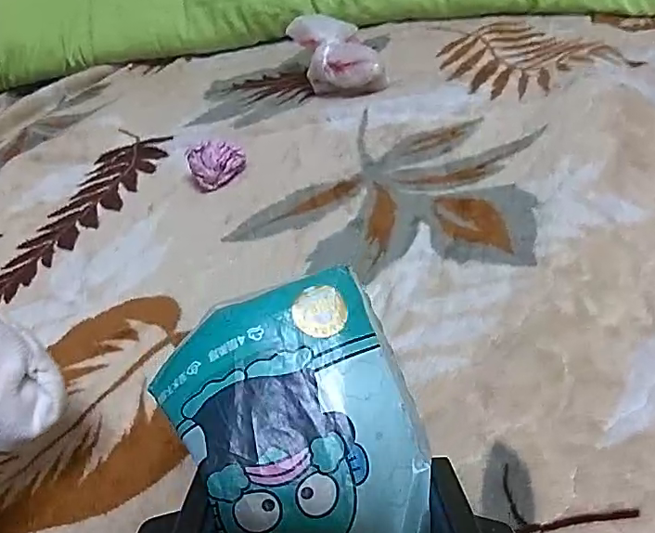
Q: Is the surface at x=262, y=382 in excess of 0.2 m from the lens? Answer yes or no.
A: no
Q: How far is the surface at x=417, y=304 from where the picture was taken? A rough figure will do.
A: Somewhere near 23 cm.
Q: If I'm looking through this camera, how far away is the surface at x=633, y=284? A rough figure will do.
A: Estimated at 20 cm.
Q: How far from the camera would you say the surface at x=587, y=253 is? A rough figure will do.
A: It's 22 cm away.
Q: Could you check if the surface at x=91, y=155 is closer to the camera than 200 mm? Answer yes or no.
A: no
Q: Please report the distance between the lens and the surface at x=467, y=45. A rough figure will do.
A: 41 cm or so.
